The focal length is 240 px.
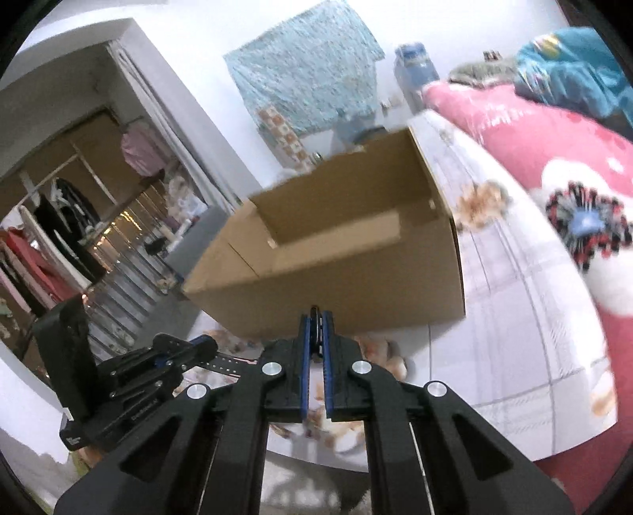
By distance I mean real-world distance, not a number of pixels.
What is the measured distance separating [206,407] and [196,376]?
325mm

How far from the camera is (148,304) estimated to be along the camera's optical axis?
2.157 meters

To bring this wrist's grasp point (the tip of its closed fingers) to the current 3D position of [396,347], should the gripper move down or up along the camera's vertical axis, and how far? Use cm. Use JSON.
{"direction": "down", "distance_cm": 4.2}

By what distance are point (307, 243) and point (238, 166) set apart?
1.698m

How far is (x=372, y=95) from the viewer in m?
1.674

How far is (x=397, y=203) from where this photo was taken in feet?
1.162

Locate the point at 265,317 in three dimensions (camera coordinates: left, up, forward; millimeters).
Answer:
(53, -59, 256)

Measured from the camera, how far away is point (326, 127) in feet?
6.433

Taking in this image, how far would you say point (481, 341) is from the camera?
15.7 cm

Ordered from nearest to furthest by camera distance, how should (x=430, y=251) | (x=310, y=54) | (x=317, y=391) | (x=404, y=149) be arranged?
(x=430, y=251), (x=317, y=391), (x=404, y=149), (x=310, y=54)

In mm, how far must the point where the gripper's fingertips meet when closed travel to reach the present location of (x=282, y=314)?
116

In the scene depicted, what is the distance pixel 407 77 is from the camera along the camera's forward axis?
141.1 cm

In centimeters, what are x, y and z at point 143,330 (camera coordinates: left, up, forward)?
(174.1, -69.3, 196.4)

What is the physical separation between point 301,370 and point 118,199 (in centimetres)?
302.6

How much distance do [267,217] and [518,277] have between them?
1.321 feet

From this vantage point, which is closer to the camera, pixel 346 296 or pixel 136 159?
pixel 346 296

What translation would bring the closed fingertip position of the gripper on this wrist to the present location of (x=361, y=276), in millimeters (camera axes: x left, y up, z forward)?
(-32, 26, 41)

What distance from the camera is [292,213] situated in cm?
42.7

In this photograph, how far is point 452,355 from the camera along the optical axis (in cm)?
16.8

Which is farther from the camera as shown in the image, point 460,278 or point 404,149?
point 404,149

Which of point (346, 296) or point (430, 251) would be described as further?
point (346, 296)

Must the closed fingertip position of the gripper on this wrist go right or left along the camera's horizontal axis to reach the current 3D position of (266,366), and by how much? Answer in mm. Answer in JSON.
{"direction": "left", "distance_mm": 19}

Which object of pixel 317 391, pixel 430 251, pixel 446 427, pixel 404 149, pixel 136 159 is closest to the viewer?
pixel 446 427

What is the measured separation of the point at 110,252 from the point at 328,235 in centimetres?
261.3

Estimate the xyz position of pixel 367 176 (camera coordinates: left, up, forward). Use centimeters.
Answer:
(-8.2, 13.2, 35.0)

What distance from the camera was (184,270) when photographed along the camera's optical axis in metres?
1.526

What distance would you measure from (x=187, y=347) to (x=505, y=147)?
0.487 m
